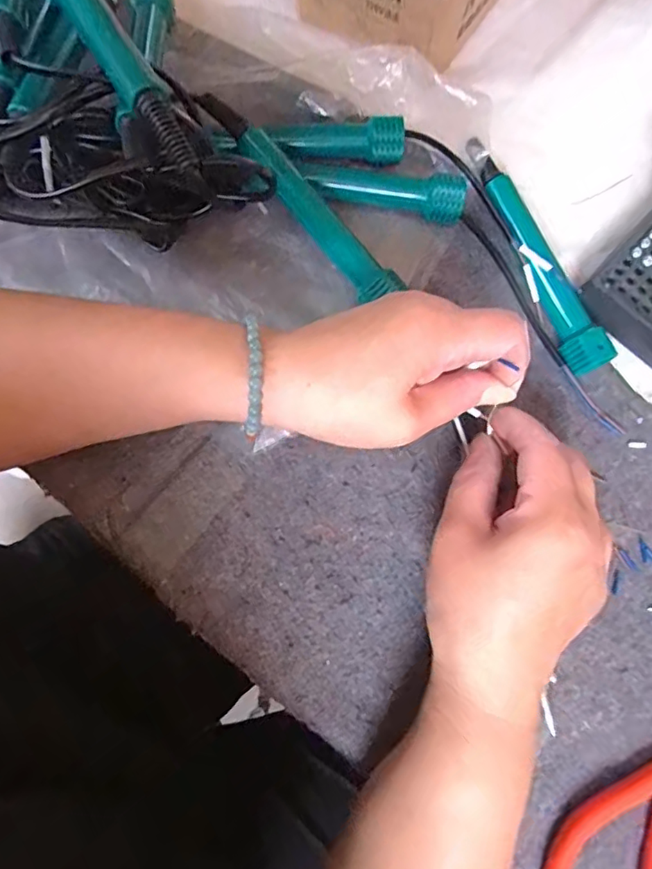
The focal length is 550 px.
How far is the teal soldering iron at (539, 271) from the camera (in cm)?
29.9
